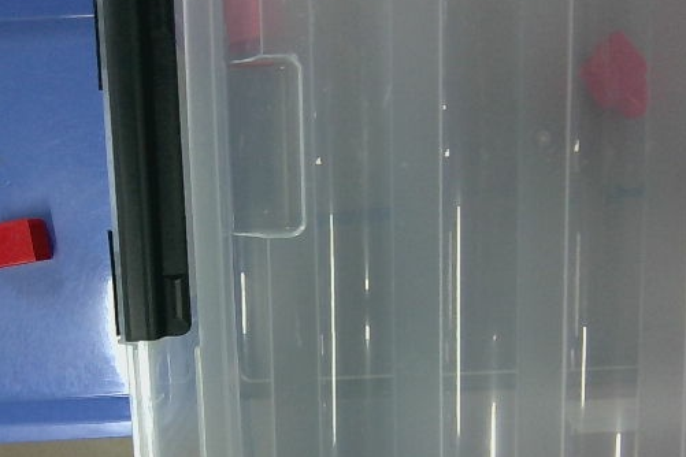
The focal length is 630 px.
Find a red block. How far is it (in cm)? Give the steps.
Pixel: (19, 241)
Edges: (0, 223), (7, 265)
Apparent size = √((7 − 0)² + (265 − 223)²) = 43 px
True size ≈ 3.0 cm
Depth = focal length × true size ÷ apparent size = 630 × 3.0 ÷ 43 = 44.0 cm
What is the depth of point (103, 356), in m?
0.49
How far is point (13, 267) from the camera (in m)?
0.48
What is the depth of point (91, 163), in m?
0.47
